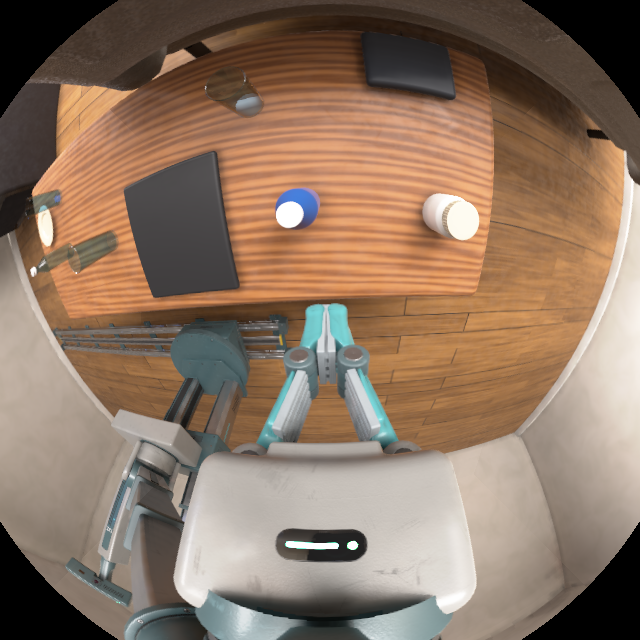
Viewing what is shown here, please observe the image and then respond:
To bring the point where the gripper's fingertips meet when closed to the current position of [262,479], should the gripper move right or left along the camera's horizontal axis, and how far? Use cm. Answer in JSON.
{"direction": "left", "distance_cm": 1.8}

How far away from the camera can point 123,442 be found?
2282mm

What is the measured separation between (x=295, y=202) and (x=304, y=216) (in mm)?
32

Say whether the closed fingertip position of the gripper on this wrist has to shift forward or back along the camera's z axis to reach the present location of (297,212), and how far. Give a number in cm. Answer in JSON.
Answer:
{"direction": "forward", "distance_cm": 11.5}

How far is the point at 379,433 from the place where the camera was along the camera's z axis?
0.240 ft

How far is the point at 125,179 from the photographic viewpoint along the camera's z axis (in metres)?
0.365

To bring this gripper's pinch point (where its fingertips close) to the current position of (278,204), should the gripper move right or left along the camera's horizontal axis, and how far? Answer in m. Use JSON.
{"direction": "left", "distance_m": 0.064}

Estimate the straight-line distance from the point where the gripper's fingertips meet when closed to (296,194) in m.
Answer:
0.239

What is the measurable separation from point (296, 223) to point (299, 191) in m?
0.075

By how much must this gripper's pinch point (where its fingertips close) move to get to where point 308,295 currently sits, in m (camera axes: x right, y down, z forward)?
(-0.033, -0.068, 0.424)

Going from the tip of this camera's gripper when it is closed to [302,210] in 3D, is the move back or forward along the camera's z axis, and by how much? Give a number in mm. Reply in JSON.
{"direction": "forward", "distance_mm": 127}

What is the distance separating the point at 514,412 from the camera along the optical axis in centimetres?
177.8

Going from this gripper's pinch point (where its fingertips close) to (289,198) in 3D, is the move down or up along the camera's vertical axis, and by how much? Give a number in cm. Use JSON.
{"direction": "up", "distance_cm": 17.5}

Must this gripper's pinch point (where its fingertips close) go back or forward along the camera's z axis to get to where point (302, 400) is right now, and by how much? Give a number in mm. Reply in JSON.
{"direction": "back", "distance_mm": 45}

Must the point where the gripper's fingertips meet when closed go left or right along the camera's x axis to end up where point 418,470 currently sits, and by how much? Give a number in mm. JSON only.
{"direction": "right", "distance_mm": 20}

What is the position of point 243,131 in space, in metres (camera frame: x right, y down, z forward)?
(-0.160, -0.394, 0.343)

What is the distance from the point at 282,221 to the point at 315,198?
0.093 metres

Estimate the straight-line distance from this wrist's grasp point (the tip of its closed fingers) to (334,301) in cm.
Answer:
95.0

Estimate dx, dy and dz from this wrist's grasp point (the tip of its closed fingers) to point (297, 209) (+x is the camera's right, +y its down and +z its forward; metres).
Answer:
(-0.031, -0.139, 0.113)

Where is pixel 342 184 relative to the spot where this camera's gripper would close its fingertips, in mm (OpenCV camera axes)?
(42, -288, 276)
